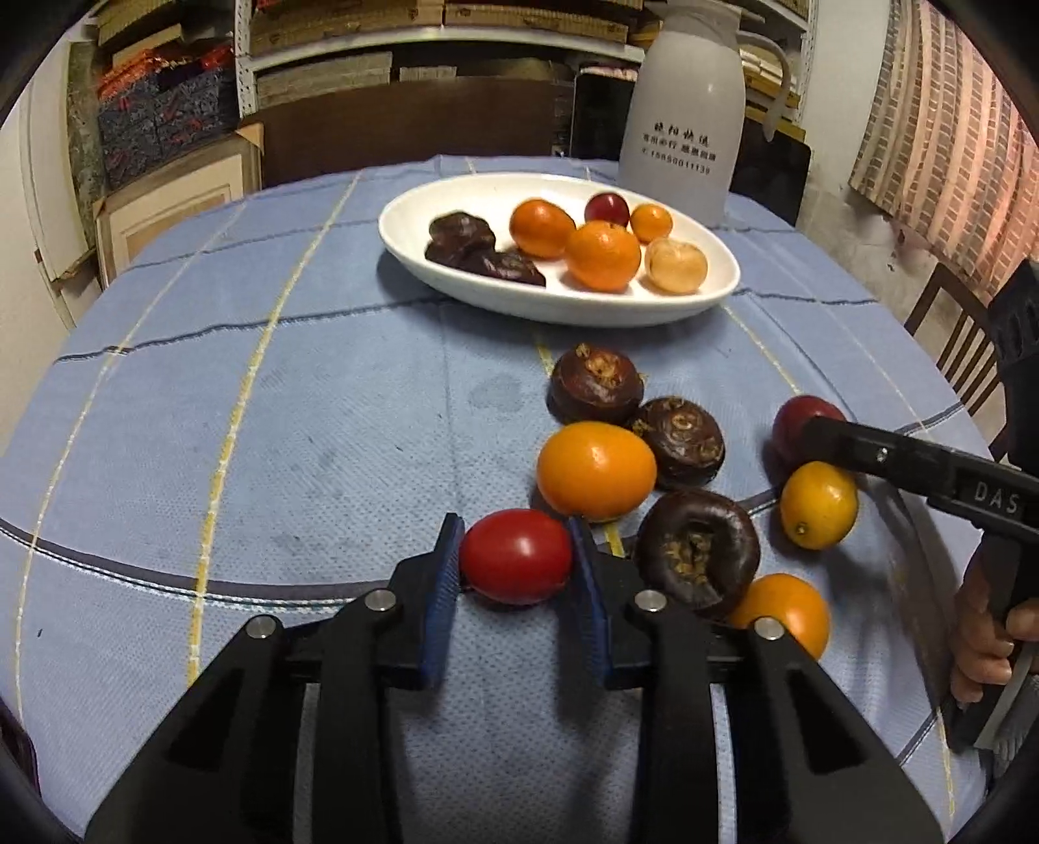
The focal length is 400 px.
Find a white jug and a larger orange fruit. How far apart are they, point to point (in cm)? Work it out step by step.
White jug: pixel (683, 130), depth ≈ 30.3 cm
Larger orange fruit: pixel (597, 470), depth ≈ 11.9 cm
Gap in the image plane ≈ 35.7 cm
Depth gap = 30.3 - 11.9 = 18.4 cm
Straight-line distance = √(gap in the image plane² + depth gap²) = √(35.7² + 18.4²) = 40.2 cm
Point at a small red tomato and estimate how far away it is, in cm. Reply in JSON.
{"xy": [513, 555], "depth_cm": 10.3}
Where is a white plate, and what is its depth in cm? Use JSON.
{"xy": [485, 195], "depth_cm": 32.0}
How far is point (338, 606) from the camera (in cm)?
11.3
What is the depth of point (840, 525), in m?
0.111
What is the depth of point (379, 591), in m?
0.080
